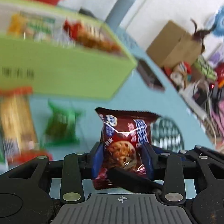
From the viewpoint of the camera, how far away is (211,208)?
49mm

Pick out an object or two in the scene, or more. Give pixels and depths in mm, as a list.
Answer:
- green snack box (37, 69): 209 mm
- dark red cookie packet (124, 137): 149 mm

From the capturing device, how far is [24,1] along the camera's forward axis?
9.63 inches

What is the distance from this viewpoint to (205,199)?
0.177ft

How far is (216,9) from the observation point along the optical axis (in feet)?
2.799

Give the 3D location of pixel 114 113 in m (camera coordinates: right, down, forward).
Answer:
(0.002, 0.002, 0.158)

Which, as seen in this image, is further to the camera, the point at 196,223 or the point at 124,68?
the point at 124,68

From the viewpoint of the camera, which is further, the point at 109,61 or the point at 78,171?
the point at 109,61

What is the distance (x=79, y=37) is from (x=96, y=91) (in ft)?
0.315

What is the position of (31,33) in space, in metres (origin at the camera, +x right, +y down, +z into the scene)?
(-0.115, -0.109, 0.209)

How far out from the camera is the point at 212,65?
4.502 ft

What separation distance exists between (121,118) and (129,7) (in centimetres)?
56.5

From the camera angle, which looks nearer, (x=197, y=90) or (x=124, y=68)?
(x=124, y=68)

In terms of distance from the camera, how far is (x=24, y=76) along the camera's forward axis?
0.207 m

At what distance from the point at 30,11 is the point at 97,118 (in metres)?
0.243

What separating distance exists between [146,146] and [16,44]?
17.6 centimetres

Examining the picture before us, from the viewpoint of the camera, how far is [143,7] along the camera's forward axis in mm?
739

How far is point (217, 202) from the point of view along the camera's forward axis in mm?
51
